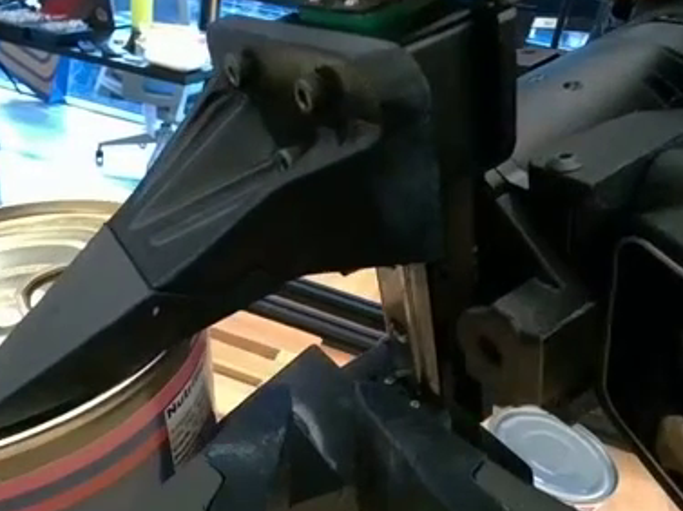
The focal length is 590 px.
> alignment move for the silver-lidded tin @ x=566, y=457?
Right 184 millimetres / down 167 millimetres.
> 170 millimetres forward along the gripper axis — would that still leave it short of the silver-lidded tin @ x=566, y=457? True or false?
True.
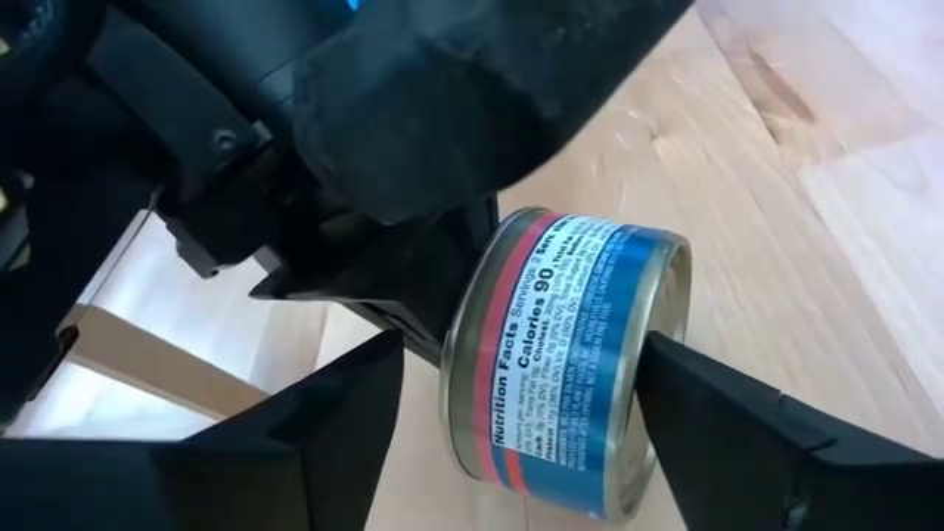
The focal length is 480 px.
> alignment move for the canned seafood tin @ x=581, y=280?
Right 12 millimetres / up 19 millimetres.
